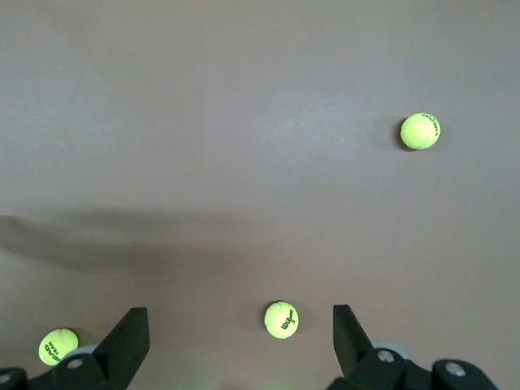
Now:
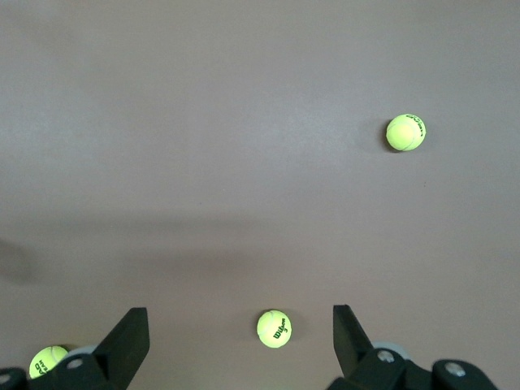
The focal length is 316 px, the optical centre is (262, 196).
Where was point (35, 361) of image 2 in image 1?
[44, 342]
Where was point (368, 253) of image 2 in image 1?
[377, 250]
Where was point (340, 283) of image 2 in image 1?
[347, 278]
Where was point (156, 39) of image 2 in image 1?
[175, 27]
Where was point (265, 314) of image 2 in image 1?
[273, 305]
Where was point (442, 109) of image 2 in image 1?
[457, 109]
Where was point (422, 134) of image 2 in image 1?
[437, 133]
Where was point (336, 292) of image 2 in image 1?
[343, 287]
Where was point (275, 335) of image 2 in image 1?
[282, 326]
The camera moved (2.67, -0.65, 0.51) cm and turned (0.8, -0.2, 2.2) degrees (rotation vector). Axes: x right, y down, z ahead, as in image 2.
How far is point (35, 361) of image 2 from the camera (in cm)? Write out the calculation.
Match in image 1: (44, 342)
Lens distortion: small
With the camera's turn undone = (44, 342) rotated by (-0.8, 0.2, -2.2) degrees = (50, 355)
Disparity in x = 50 - 35 = 15 px
Pixels from centre = 50 - 262 = -212 px
Depth = (focal length * move right - pixels from centre * move ahead) / disparity = (316 * 2.67 - (-212) * 0.51) / 15 = (843.72 - (-108.12)) / 15 = 951.84 / 15 = 63.5 cm
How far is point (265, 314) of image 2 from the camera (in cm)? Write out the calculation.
Match in image 1: (273, 305)
Lens distortion: small
With the camera's turn undone = (273, 305) rotated by (-0.8, 0.2, -2.2) degrees = (278, 309)
Disparity in x = 278 - 265 = 13 px
Pixels from centre = 278 - 262 = 16 px
Depth = (focal length * move right - pixels from centre * move ahead) / disparity = (316 * 2.67 - 16 * 0.51) / 13 = (843.72 - 8.16) / 13 = 835.56 / 13 = 64.3 cm
